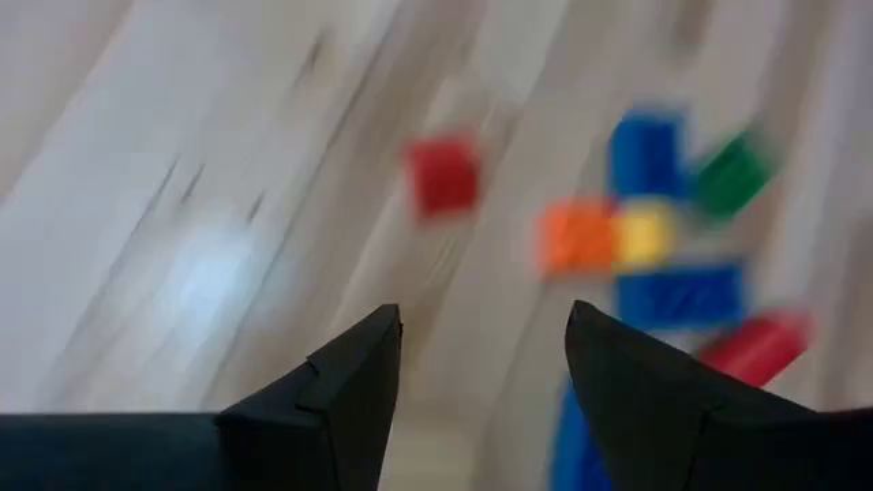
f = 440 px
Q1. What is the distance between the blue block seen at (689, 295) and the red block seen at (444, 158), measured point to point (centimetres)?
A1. 13.8 centimetres

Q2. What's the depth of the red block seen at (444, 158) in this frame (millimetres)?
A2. 214 millimetres

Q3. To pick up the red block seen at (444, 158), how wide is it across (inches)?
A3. 1.3 inches

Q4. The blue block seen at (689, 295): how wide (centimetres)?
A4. 2.9 centimetres

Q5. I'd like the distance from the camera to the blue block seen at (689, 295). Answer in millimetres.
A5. 217 millimetres

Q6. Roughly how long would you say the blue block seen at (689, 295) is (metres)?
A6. 0.064 metres

